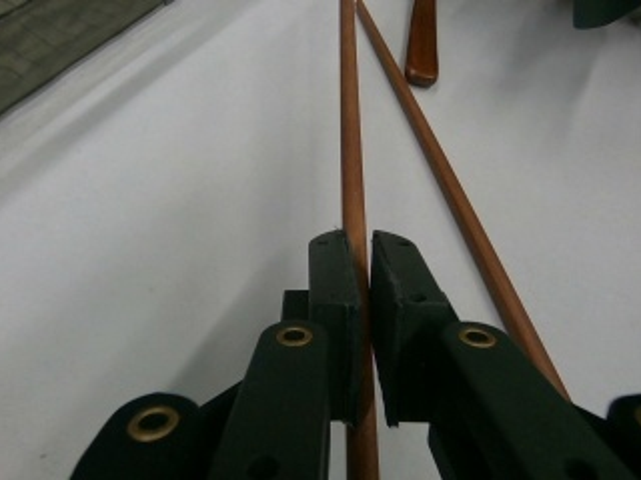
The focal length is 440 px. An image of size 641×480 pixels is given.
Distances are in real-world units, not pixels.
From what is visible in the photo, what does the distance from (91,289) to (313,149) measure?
3.78 inches

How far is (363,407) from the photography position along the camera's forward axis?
8.2 centimetres

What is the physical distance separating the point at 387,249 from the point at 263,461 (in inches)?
2.14

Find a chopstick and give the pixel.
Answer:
[353,141]

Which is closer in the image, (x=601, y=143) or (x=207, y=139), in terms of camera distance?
(x=207, y=139)

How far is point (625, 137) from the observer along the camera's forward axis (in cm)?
20.7

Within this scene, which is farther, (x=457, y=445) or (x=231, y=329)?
(x=231, y=329)

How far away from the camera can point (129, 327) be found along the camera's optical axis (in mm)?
132

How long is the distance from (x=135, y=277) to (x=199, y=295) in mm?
22

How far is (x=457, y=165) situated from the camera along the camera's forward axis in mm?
183

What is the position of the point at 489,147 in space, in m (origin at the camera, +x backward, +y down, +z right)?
(-0.191, -0.041, 0.075)

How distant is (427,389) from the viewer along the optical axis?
2.96 inches

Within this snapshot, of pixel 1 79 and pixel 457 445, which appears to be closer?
pixel 457 445

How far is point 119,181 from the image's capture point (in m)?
0.157

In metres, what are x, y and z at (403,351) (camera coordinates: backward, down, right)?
(-0.075, 0.019, 0.014)

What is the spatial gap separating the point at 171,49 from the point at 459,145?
136mm

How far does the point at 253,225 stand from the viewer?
0.509 ft

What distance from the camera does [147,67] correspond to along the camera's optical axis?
0.615 feet
